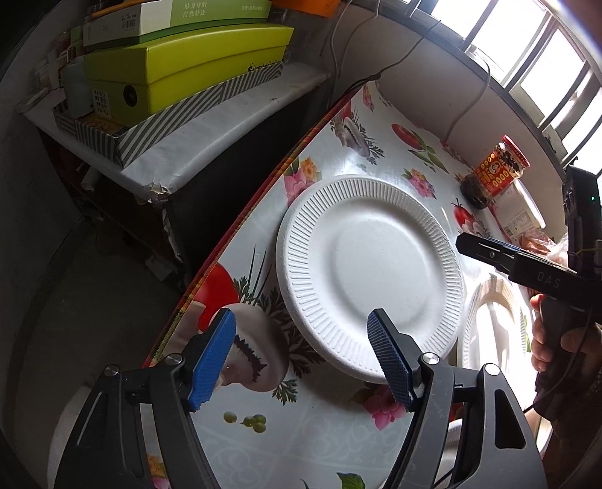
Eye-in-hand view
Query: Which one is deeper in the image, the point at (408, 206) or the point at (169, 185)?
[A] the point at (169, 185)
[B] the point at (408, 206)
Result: B
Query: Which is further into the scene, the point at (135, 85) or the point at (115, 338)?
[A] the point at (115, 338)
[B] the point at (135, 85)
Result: A
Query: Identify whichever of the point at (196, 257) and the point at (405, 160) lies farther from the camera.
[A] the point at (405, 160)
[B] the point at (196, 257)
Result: B
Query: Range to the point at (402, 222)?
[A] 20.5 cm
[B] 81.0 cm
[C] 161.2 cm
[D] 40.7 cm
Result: A
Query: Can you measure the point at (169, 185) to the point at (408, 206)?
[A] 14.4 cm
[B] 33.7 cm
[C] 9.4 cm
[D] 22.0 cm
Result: D
